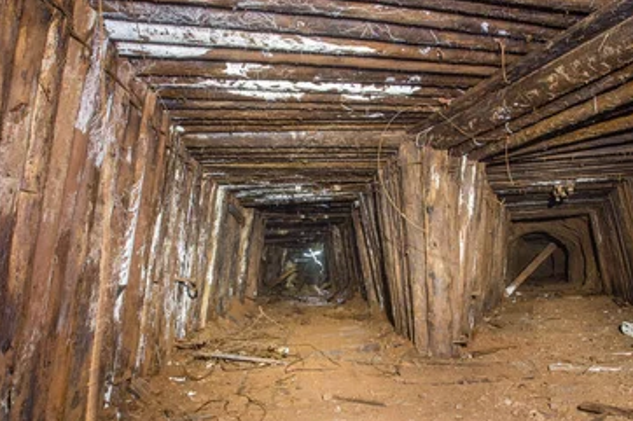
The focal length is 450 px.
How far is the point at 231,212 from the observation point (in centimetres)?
885

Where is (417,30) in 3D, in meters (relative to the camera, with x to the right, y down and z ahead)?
(0.72, -1.25, 3.25)

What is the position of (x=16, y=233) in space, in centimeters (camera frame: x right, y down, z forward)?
(-166, 14, 272)

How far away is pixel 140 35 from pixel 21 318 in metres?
2.04

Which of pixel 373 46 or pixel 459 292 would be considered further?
pixel 459 292

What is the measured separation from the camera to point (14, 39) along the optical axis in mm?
2643

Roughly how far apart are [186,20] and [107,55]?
2.45 feet

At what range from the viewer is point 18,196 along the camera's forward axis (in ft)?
8.87

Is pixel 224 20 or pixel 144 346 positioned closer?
pixel 224 20

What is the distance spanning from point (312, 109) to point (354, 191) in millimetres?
3763

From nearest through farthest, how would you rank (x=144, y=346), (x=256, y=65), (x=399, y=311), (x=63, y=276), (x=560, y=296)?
(x=63, y=276) → (x=256, y=65) → (x=144, y=346) → (x=399, y=311) → (x=560, y=296)

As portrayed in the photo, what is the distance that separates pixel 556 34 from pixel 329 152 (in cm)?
334

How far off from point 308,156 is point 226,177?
165 centimetres

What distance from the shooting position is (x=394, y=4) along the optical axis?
2995 millimetres

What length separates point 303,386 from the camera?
466 centimetres

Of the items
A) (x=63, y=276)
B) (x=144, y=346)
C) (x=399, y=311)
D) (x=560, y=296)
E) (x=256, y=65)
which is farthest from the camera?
(x=560, y=296)

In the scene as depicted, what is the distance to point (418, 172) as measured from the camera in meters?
5.53

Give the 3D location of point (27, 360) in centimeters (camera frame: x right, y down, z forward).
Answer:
(-173, 92, 285)

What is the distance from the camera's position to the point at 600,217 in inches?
368

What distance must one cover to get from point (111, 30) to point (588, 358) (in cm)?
571

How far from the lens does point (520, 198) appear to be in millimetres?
9104

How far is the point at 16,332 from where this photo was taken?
2742 millimetres
